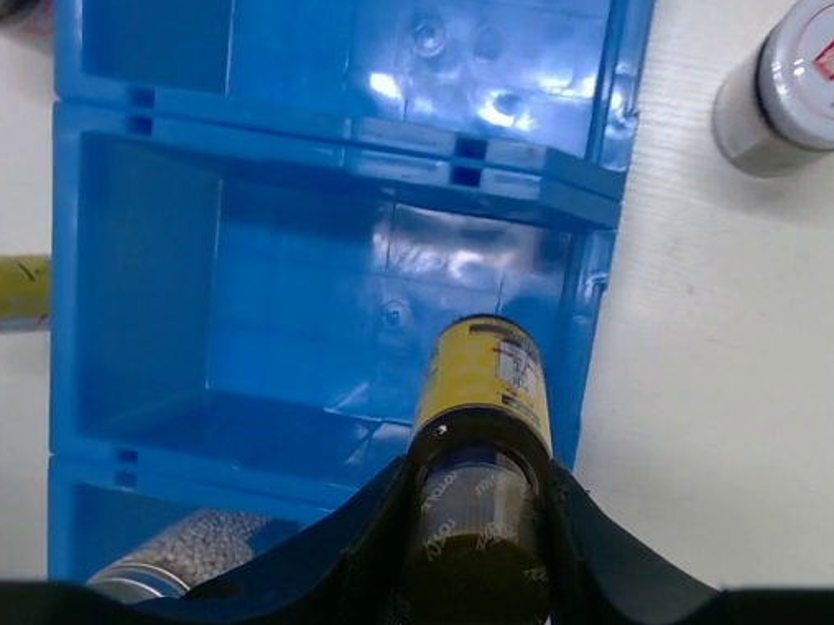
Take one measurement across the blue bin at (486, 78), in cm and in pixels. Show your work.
Physical span: about 24.3 cm
Edge pixels: (61, 96), (635, 96)
Span in pixels = 635 - 61 = 574 px
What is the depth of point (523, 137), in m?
0.350
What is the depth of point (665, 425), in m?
0.378
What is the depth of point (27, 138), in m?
0.371
